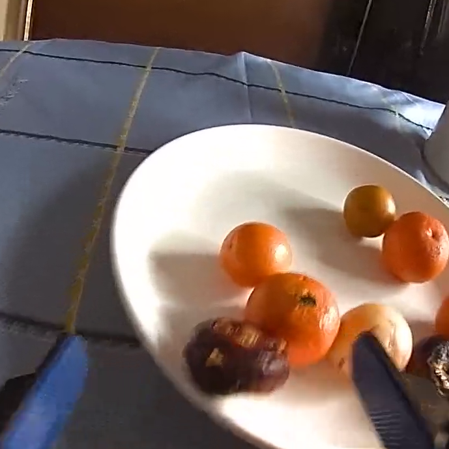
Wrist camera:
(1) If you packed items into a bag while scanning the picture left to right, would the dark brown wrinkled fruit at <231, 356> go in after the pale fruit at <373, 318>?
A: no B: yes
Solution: A
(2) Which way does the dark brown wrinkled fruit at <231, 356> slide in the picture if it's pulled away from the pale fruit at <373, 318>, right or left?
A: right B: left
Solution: B
